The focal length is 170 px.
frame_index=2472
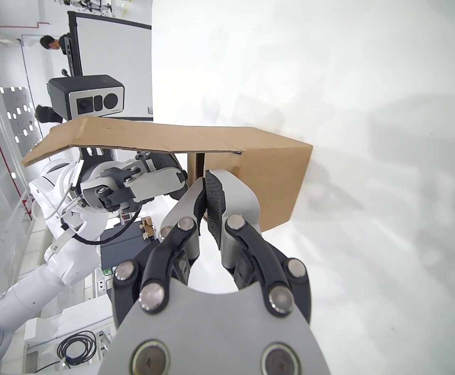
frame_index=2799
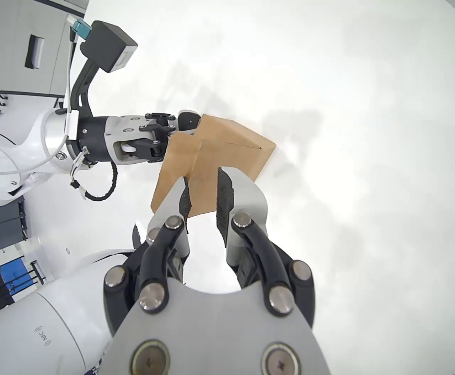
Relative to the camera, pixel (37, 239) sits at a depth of 341.8 cm.
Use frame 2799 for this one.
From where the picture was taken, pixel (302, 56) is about 19.9 cm away.
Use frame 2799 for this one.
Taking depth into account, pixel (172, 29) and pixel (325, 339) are 58.9 cm apart.
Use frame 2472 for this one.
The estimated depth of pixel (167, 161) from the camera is 15.7 cm.
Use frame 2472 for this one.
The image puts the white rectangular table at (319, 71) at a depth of 12.6 cm.
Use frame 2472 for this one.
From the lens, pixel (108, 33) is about 57.2 cm away.
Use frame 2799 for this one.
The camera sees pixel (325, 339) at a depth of 26.8 cm.
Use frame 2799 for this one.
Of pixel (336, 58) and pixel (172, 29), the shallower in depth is pixel (336, 58).
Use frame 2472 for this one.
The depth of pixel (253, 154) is 11.3 cm.
